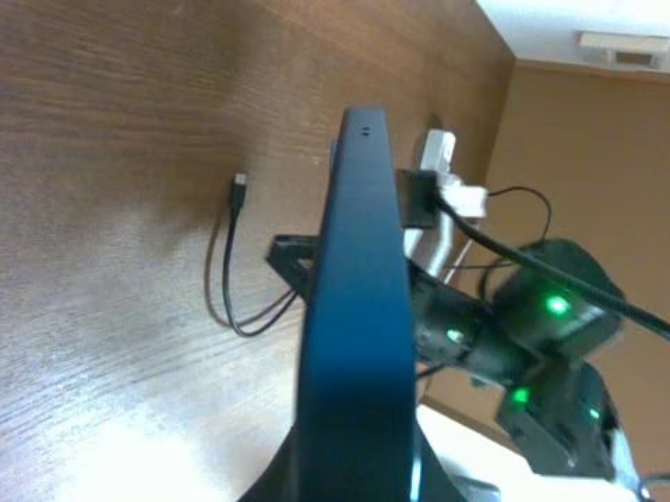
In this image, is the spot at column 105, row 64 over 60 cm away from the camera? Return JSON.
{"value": false}

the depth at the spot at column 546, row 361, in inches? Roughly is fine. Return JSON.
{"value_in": 12}

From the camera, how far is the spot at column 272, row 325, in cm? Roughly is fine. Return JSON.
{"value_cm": 45}

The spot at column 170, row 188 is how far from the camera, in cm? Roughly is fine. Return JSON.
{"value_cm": 30}

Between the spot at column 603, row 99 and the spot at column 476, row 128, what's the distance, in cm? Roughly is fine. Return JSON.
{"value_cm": 28}

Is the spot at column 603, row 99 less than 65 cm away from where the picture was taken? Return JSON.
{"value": false}

